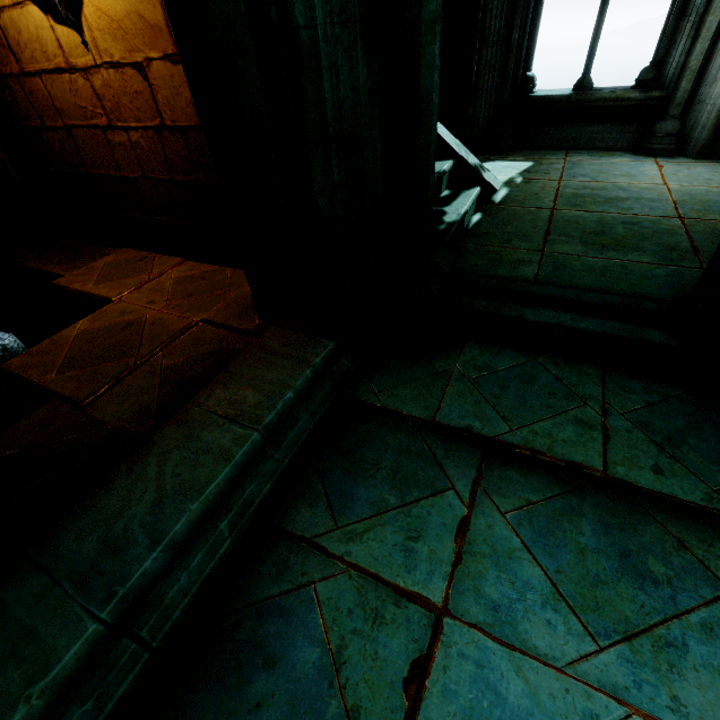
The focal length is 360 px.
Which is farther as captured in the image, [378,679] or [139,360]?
[139,360]

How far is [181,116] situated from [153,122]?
0.33 m

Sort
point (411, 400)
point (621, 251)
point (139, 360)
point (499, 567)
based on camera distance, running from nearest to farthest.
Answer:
point (499, 567) < point (411, 400) < point (139, 360) < point (621, 251)

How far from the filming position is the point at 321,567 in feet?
4.78

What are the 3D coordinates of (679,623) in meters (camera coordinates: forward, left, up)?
(1.24, -1.10, -0.90)

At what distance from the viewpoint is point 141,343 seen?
8.28 ft

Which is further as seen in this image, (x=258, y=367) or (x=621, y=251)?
(x=621, y=251)

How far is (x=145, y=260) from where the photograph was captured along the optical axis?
363 cm

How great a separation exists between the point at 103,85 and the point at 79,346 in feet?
6.56

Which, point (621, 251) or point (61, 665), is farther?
point (621, 251)

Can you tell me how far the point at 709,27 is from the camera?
14.1ft

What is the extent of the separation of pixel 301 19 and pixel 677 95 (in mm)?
5894

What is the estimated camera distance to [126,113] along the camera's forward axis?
2.82 m

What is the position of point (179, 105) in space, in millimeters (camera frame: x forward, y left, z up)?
(2562, 1283, 1800)

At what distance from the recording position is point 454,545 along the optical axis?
1460 millimetres

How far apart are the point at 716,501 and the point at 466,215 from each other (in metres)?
2.86

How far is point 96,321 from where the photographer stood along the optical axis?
279cm

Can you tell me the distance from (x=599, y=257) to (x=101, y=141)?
4.31 m

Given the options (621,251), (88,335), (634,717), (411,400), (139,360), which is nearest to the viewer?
(634,717)

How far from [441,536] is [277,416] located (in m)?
0.93

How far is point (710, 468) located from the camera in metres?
1.63

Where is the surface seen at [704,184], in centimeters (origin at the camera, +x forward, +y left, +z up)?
(405, -385, 195)

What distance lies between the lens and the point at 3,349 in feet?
16.7
